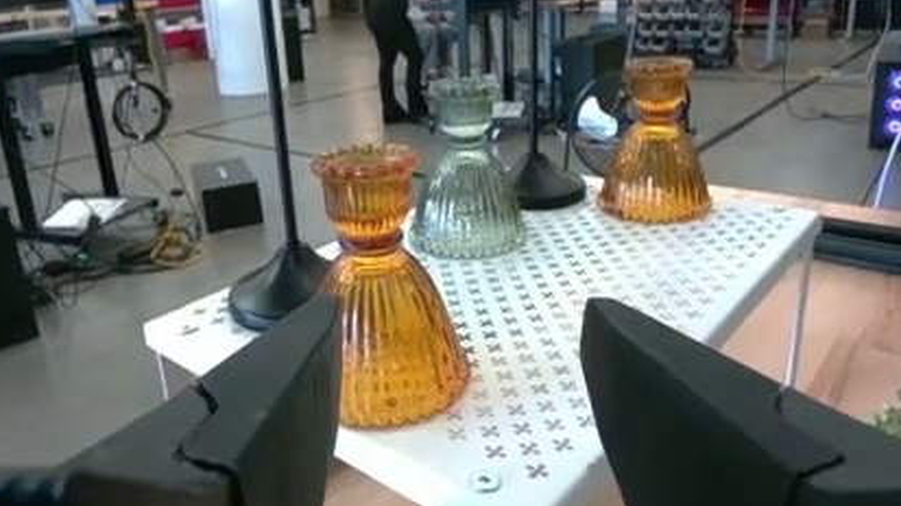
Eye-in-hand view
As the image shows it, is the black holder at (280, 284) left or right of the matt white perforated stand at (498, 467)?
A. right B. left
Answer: B
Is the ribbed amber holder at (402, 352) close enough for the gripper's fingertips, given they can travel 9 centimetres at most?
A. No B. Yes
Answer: A
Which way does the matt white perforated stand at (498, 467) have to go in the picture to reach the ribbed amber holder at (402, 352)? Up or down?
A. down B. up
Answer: B
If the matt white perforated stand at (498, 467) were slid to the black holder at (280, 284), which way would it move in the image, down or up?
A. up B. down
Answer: A
